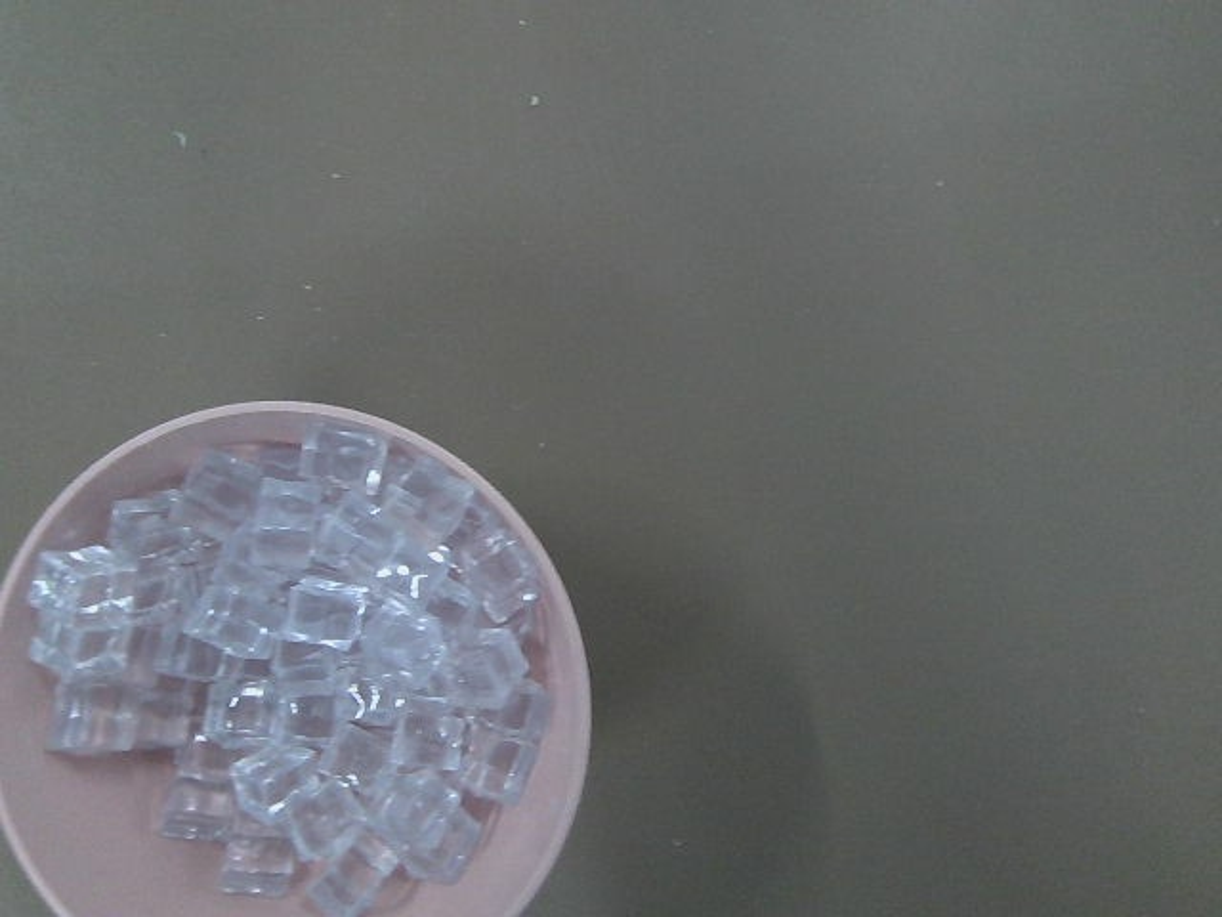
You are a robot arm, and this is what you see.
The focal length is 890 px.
Tell me how far into the scene the ice at (325,606) sits, measured from the camera.
Answer:
31.8cm
Width of the ice at (325,606) please.
Answer:
2.6cm
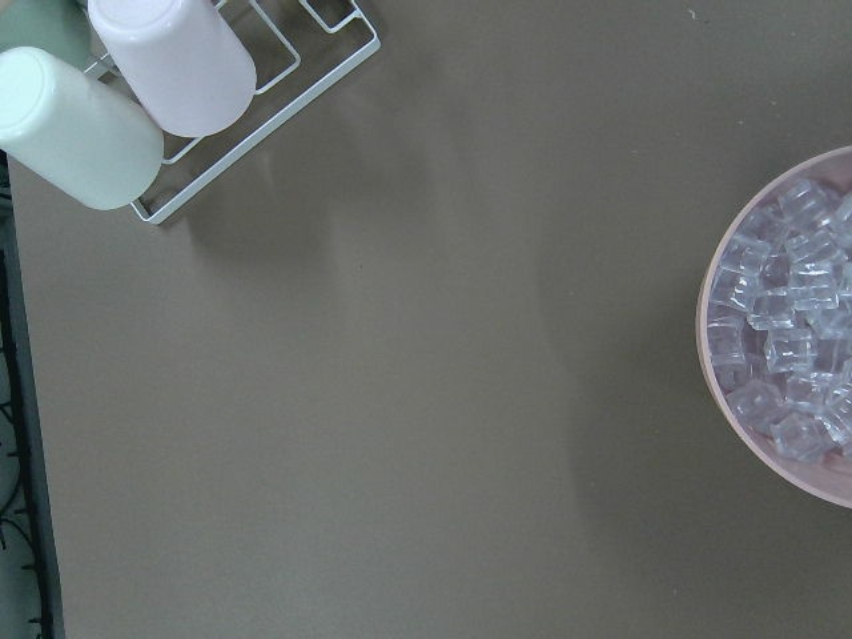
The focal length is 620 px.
Tell me how far into the scene the cup rack sits, measured from the camera.
Answer:
47.5cm
